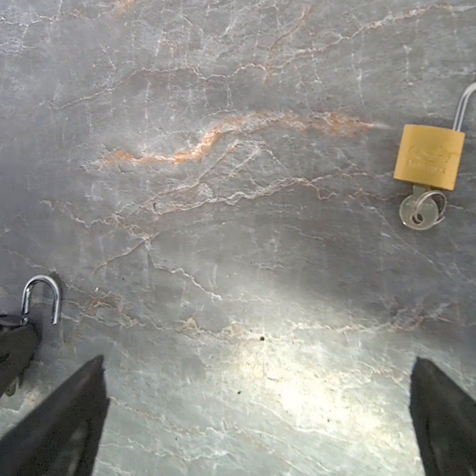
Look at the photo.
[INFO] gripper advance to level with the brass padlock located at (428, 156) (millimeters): 74
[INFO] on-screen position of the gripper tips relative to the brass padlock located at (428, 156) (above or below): below
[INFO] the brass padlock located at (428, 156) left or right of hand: right
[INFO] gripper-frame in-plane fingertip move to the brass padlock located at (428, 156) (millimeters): right 77, up 34
